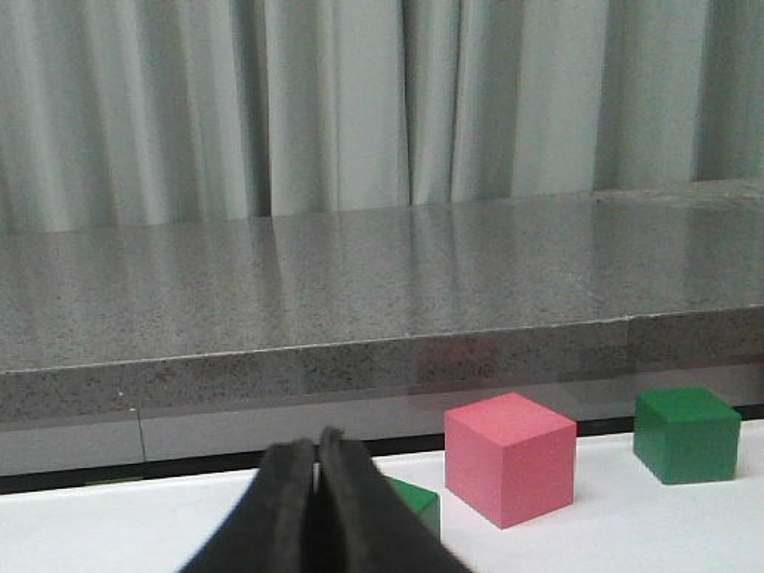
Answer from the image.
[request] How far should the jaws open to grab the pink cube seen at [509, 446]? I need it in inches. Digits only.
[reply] 3.2
